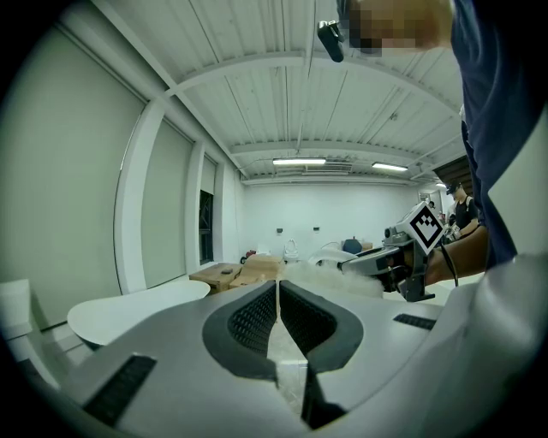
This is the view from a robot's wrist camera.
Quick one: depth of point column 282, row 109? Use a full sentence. Seen from the camera, point column 282, row 109 lies at a depth of 61.4in.
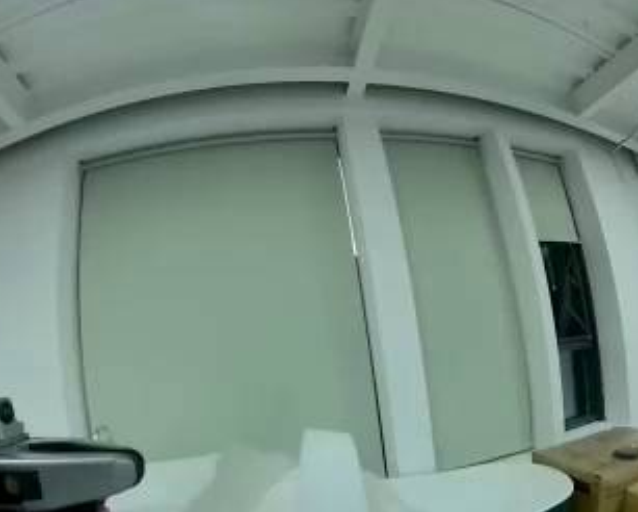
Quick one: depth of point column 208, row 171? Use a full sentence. Seen from the camera, point column 208, row 171 lies at a depth of 67.2in.
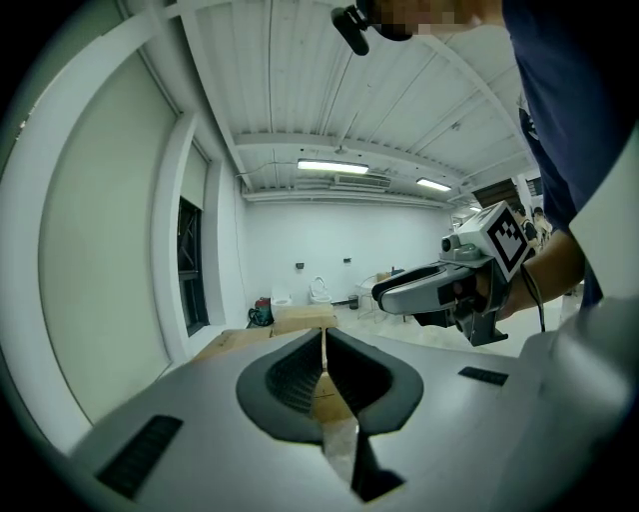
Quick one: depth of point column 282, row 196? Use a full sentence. Seen from the camera, point column 282, row 196 lies at a depth of 105.9in.
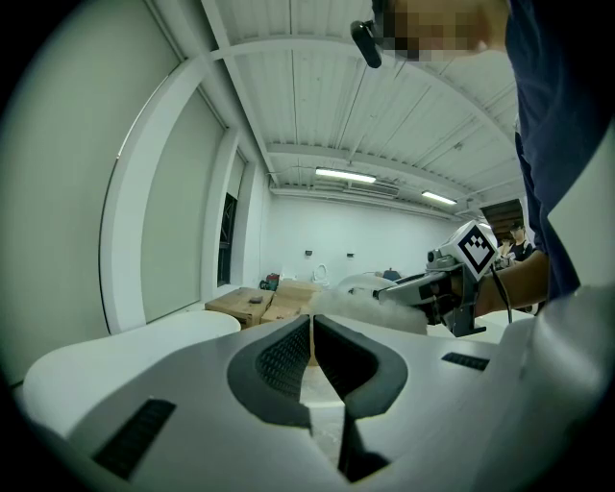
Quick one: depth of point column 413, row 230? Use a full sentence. Seen from the camera, point column 413, row 230 lies at a depth of 142.3in.
